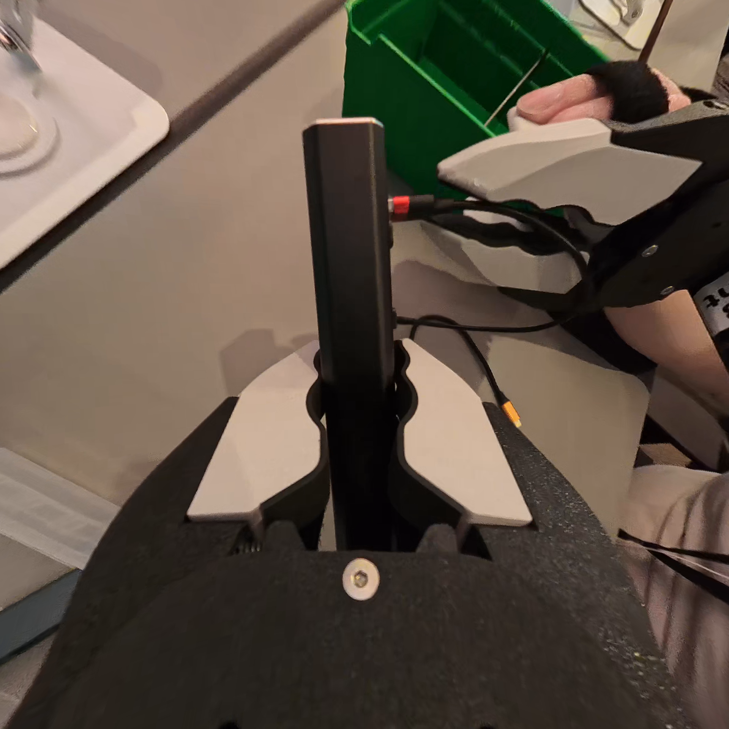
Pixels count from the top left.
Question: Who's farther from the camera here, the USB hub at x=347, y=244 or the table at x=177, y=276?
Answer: the table

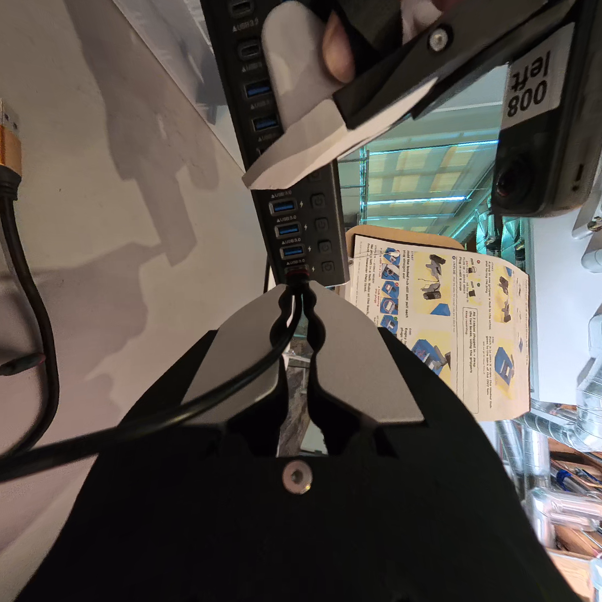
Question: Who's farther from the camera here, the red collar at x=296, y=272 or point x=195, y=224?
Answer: point x=195, y=224

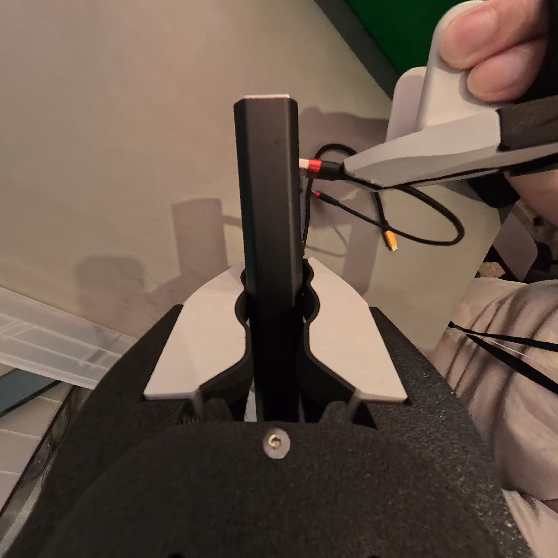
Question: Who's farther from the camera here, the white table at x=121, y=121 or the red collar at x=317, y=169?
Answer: the white table

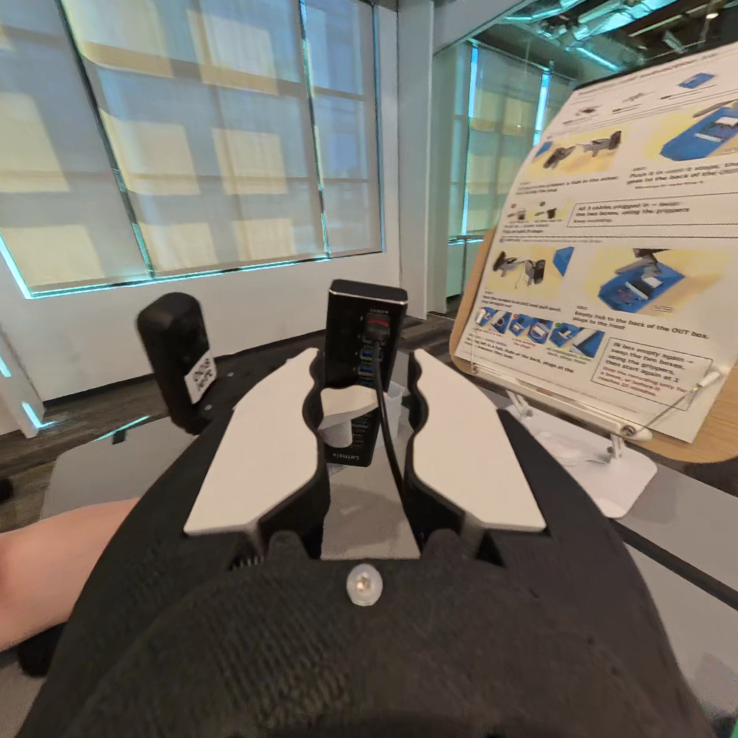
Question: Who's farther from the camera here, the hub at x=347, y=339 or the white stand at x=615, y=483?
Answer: the white stand

